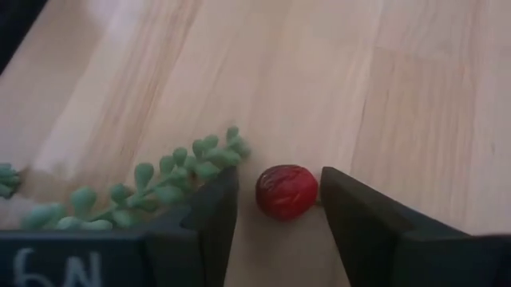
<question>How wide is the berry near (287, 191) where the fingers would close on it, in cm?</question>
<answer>2.3</answer>
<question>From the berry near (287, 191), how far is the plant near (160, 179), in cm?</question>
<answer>5.3</answer>
